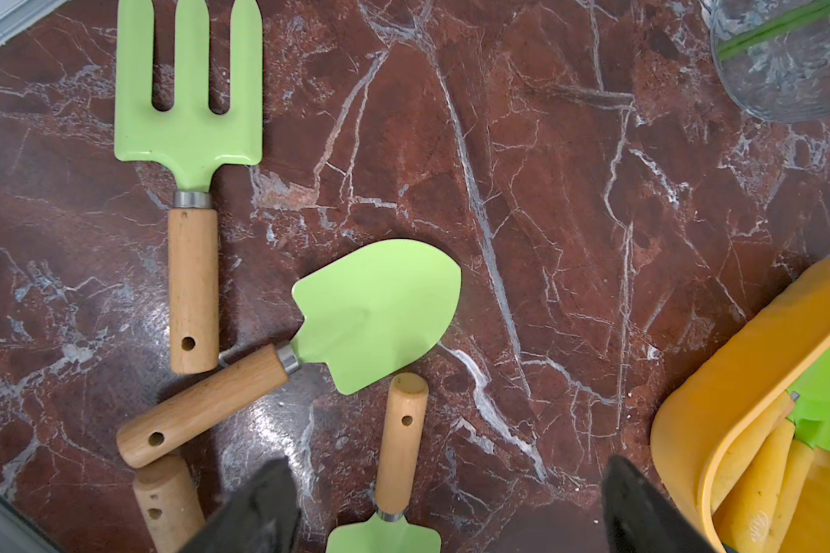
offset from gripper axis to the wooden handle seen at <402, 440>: 2.7 cm left and 12.1 cm down
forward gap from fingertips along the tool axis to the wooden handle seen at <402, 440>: 10.9 cm
